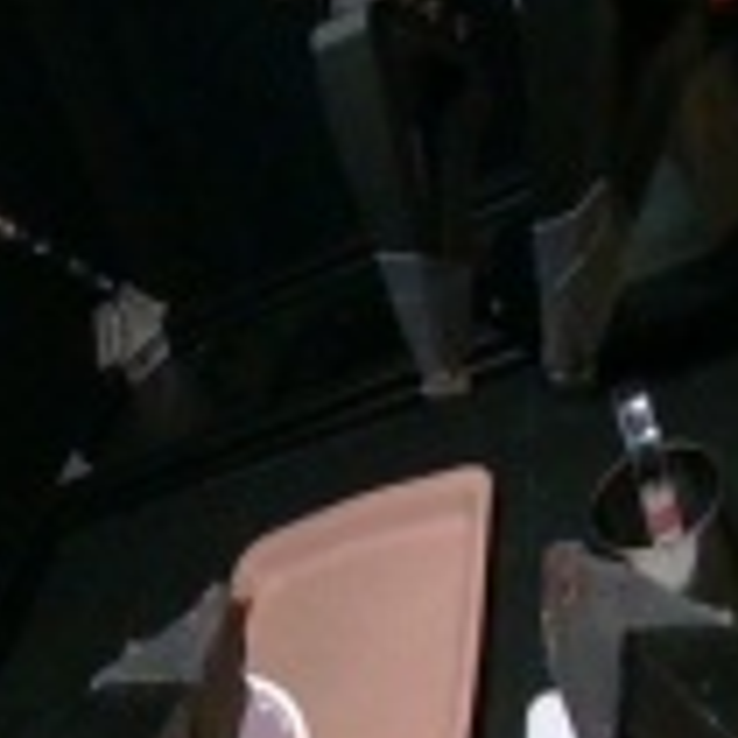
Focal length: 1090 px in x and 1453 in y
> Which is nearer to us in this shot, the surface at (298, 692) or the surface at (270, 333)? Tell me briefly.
Going with the surface at (298, 692).
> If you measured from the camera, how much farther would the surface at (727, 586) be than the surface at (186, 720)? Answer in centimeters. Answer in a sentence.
The surface at (727, 586) sits 30.0cm further back.
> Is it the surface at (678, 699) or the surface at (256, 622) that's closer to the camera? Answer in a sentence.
The surface at (678, 699) is nearer.
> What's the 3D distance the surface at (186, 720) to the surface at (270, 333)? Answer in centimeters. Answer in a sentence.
The distance is about 66.2cm.
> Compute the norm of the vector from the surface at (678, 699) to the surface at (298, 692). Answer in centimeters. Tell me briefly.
Straight line: 40.1cm.
